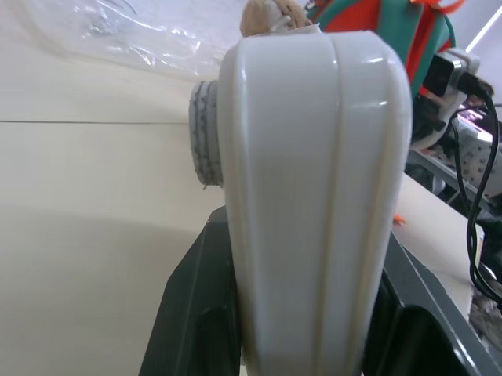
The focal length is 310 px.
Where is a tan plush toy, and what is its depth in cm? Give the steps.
Location: (263, 16)
Endpoints: (242, 19), (303, 11)
Apparent span = sqrt((303 - 242)^2 + (19 - 11)^2) = 62 px
True span: about 7.5 cm
Depth = focal length * true span / apparent span = 310 * 7.5 / 62 = 37.5 cm
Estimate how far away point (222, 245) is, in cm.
6.8
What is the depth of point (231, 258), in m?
0.064
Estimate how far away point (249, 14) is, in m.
0.373
